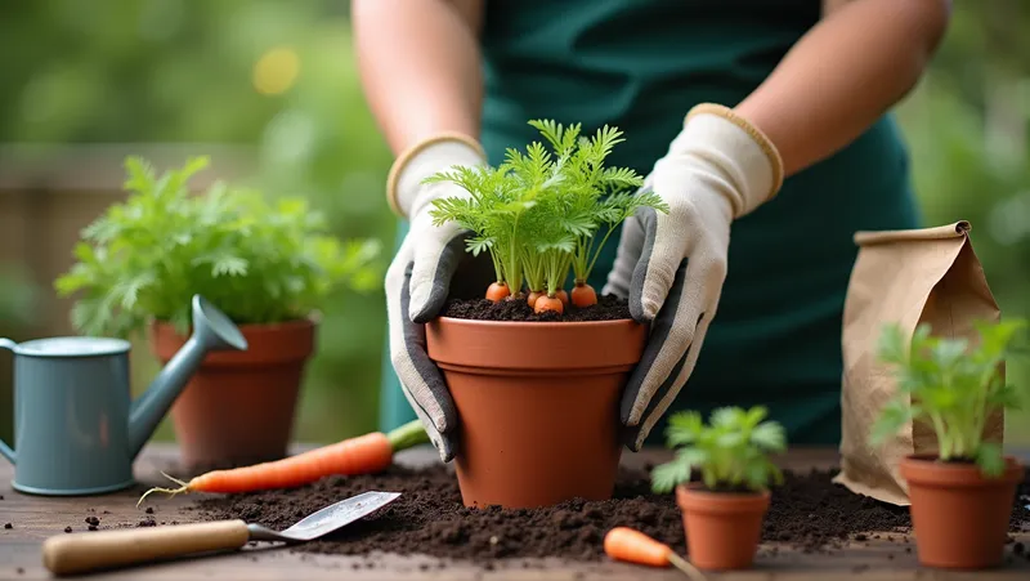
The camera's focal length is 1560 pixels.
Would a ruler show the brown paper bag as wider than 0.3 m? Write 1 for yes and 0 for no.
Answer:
0
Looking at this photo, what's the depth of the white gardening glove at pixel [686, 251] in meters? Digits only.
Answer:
1.020
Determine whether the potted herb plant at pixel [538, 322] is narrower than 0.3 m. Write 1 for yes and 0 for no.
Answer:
1
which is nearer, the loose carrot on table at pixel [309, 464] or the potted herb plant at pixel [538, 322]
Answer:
potted herb plant
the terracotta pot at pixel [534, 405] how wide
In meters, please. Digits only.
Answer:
0.115
